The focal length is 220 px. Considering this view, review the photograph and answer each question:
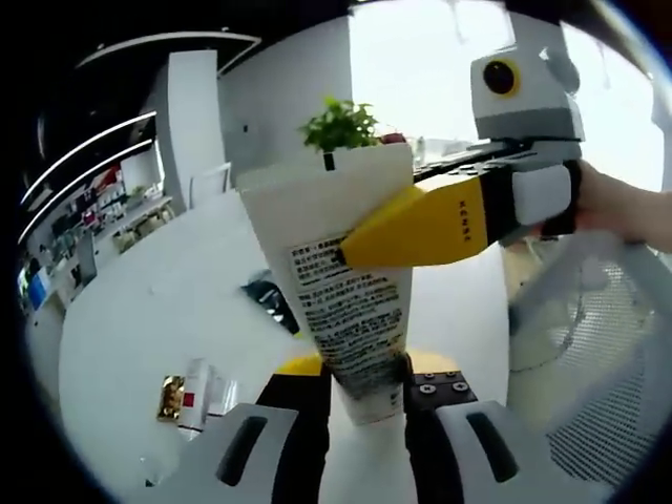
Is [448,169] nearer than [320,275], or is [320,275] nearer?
[320,275]

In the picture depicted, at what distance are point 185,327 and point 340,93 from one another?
2.45 meters

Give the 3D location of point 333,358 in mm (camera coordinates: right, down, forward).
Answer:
(-11, 44, 91)

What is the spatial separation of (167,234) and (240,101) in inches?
107.30

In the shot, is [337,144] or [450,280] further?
[337,144]

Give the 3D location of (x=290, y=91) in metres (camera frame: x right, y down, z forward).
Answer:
(-0.783, -1.939, 1.970)

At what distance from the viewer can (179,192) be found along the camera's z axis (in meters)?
1.84

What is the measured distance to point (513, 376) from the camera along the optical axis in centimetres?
15.9

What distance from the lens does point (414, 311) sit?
0.25 m

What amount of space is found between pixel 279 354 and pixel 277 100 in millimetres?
2869

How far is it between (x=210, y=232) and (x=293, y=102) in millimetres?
2328

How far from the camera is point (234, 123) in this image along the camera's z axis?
2346 millimetres

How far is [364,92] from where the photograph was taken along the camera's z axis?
180.2 centimetres

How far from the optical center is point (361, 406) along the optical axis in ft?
0.40

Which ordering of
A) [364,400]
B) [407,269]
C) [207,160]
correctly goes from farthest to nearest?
[207,160] → [364,400] → [407,269]

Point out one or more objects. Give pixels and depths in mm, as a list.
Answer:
- potted plant (337, 127): 813 mm
- white tube (341, 284): 75 mm

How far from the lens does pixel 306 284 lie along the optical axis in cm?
7.1

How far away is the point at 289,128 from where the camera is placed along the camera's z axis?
7.354ft
